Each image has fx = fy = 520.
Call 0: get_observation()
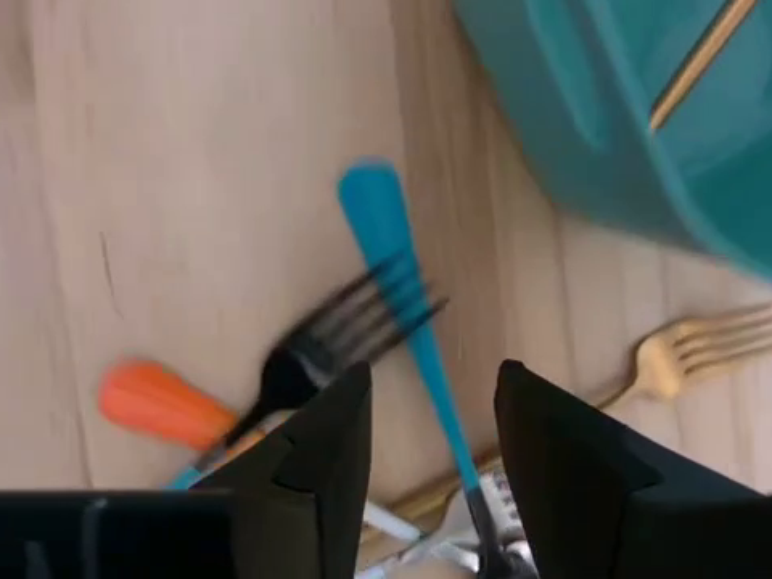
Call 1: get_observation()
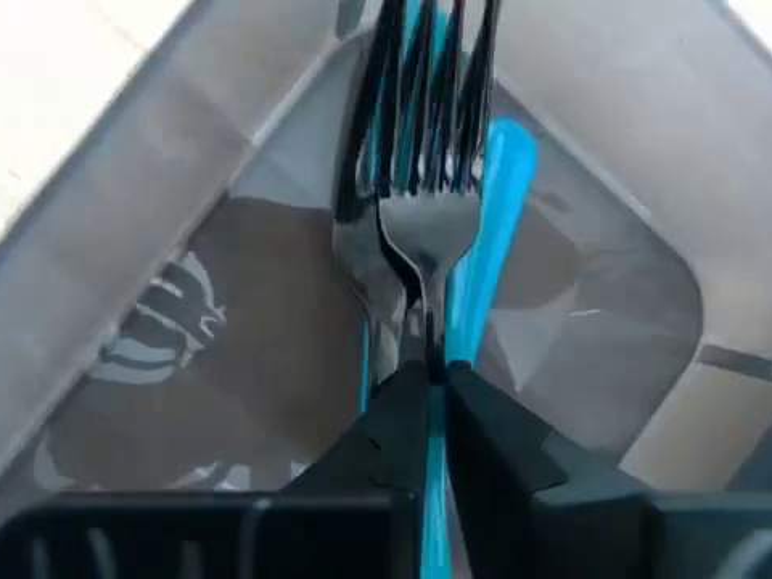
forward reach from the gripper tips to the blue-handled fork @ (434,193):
0.9 cm
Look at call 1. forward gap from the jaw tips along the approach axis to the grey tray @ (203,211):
1.6 cm
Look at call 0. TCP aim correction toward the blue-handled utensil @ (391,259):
Left 1.0 cm / up 0.6 cm
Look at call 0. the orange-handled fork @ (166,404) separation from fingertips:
9.9 cm
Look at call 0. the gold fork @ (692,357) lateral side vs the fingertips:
Right
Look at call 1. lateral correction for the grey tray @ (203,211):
Left
